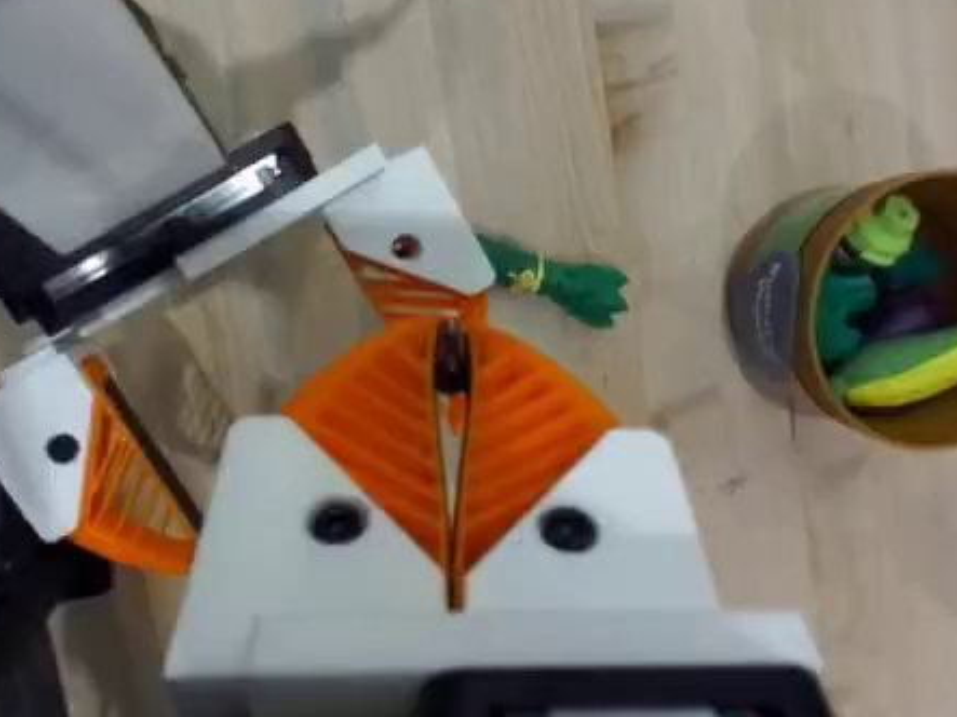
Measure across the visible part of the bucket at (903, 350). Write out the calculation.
Actual size: about 13.8 cm
Endpoints: (882, 179), (915, 445)
Size in pixels = sqrt((915 - 882)^2 + (445 - 179)^2) = 268 px
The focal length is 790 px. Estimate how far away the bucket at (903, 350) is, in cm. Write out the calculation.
Depth = focal length * actual size / size in pixels = 790 * 13.8 / 268 = 40.7 cm
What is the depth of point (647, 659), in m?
0.100
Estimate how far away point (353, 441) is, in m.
0.161
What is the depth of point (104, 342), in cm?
42.5
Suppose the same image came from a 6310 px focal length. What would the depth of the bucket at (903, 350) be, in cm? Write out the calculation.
Depth = focal length * actual size / size in pixels = 6310 * 13.8 / 268 = 324.9 cm
